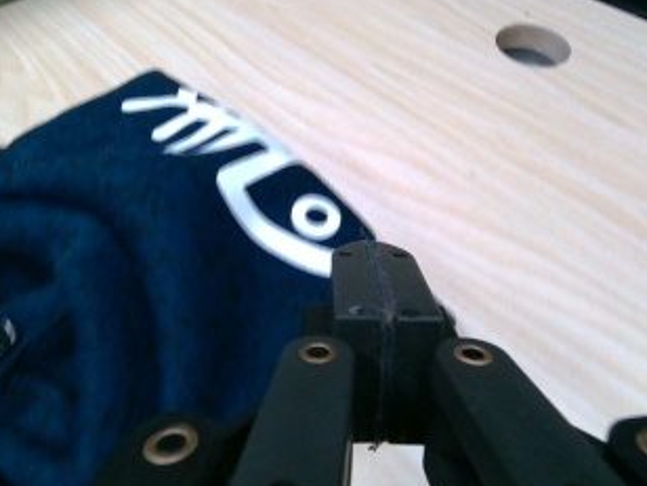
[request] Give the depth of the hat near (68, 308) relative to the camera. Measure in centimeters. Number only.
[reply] 16.2
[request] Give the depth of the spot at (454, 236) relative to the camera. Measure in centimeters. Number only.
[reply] 21.6
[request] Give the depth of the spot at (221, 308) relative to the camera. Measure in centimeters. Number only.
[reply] 17.0
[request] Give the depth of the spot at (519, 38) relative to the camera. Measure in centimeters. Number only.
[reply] 30.4
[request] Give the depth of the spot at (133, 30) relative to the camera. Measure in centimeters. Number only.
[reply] 30.5
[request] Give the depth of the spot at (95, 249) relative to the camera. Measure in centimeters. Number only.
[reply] 16.8
